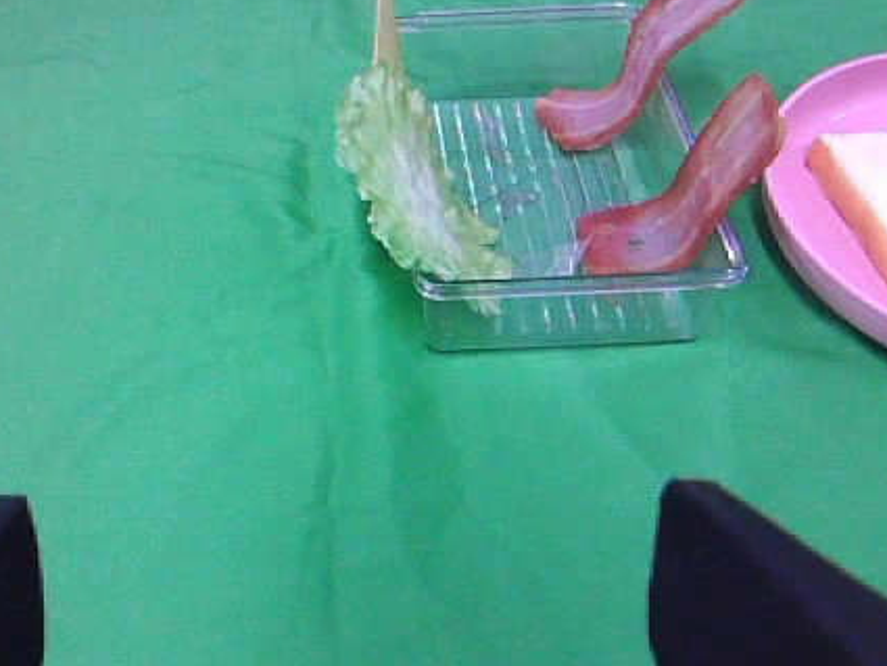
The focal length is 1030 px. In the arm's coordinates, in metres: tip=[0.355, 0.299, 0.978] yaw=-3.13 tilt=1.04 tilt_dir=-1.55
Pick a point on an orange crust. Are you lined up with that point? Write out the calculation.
Orange crust: pixel (883, 251)
Spot straight below the gripper: below the image
Offset right in the image ≈ 0.246 m
Offset up in the image ≈ 0.254 m
Image right, in the arm's axes = (cos(yaw), sin(yaw)) = (cos(-3.13), sin(-3.13)) = (-1.000, -0.012)
Image up, in the arm's axes = (-sin(yaw), cos(yaw)) = (0.012, -1.000)
Move = offset right × image right + offset up × image up = 0.246 × (-1.000, -0.012) + 0.254 × (0.012, -1.000) = (-0.243, -0.257) m
Goal = tip + move = (0.355, 0.299) + (-0.243, -0.257) = (0.112, 0.042) m
Length of the move = √((-0.243)² + (-0.257)²) = 0.354 m
Lined up (within 0.02 m)? 0.354 ≥ 0.02, so no
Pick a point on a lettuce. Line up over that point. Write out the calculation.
Lettuce: pixel (420, 220)
Spot straight below the gripper: below the image
Offset right in the image ≈ 0.035 m
Offset up in the image ≈ 0.238 m
Image right, in the arm's axes = (cos(yaw), sin(yaw)) = (cos(-3.13), sin(-3.13)) = (-1.000, -0.012)
Image up, in the arm's axes = (-sin(yaw), cos(yaw)) = (0.012, -1.000)
Move = offset right × image right + offset up × image up = 0.035 × (-1.000, -0.012) + 0.238 × (0.012, -1.000) = (-0.032, -0.238) m
Goal = tip + move = (0.355, 0.299) + (-0.032, -0.238) = (0.323, 0.061) m
Length of the move = √((-0.032)² + (-0.238)²) = 0.240 m
Lined up to begin with (within 0.02 m)? 0.240 ≥ 0.02, so no
